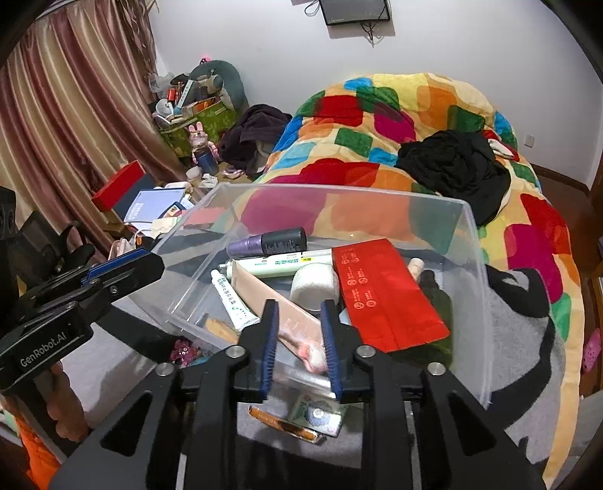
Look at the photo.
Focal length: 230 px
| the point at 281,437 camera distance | 123 mm |
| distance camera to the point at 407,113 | 573 mm |
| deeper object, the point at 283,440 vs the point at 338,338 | the point at 283,440 |
